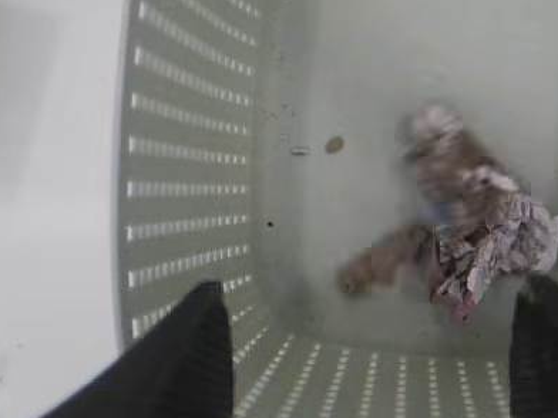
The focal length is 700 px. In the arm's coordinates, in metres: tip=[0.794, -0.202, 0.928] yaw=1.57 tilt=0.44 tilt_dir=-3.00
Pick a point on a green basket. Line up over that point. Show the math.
Green basket: pixel (202, 122)
Spot straight below the gripper: (384, 225)
Gap right in the picture ≈ -0.055 m
Gap up in the picture ≈ 0.036 m
Picture right, in the arm's axes = (cos(yaw), sin(yaw)) = (cos(1.57), sin(1.57)) = (0.001, 1.000)
Picture up, in the arm's axes = (-sin(yaw), cos(yaw)) = (-1.000, 0.001)
Move = gap right × picture right + gap up × picture up = -0.055 × (0.001, 1.000) + 0.036 × (-1.000, 0.001) = (-0.036, -0.055) m
Target = tip + move = (0.794, -0.202) + (-0.036, -0.055) = (0.758, -0.257) m
Length of the move = √((-0.036)² + (-0.055)²) = 0.066 m
Already lined up (within 0.02 m)? 0.066 ≥ 0.02, so no
